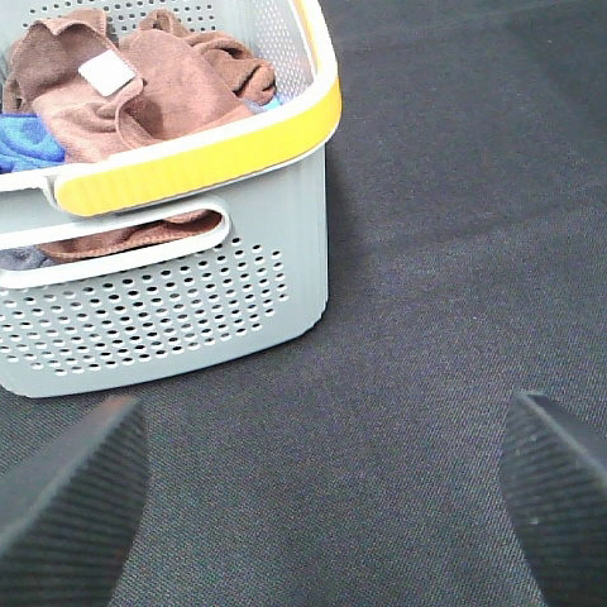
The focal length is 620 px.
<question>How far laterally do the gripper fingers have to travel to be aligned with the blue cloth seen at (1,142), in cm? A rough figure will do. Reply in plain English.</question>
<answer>Measured sideways from the fingers, the position of the blue cloth seen at (1,142) is 23 centimeters left.</answer>
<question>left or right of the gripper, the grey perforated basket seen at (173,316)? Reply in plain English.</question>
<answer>Compared with the jaws, the grey perforated basket seen at (173,316) is off to the left.</answer>
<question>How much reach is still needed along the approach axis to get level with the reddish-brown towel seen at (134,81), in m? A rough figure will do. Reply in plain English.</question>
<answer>The reddish-brown towel seen at (134,81) lies ahead of the gripper tips, along the gripper axis, by 0.41 meters.</answer>
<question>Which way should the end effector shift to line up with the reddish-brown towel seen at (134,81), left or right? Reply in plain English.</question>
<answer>Relative to my fingers, the reddish-brown towel seen at (134,81) is on my left.</answer>
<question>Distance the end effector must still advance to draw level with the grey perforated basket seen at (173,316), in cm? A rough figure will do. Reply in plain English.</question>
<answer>Along the gripper's pointing direction, the grey perforated basket seen at (173,316) lies ahead of the fingertips by 24 centimeters.</answer>
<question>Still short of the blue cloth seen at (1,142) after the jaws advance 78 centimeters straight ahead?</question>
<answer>No.</answer>
